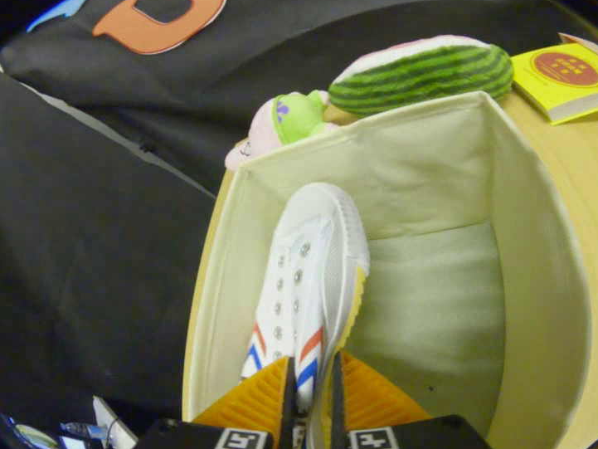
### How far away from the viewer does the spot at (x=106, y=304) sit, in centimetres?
61.2 centimetres

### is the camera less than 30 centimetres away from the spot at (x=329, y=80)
nope

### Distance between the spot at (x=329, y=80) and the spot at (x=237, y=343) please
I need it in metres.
0.600 metres

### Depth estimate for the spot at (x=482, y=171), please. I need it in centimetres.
17.5 centimetres

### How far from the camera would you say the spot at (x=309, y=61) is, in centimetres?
48.2 centimetres

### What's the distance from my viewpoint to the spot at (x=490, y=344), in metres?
0.164 metres

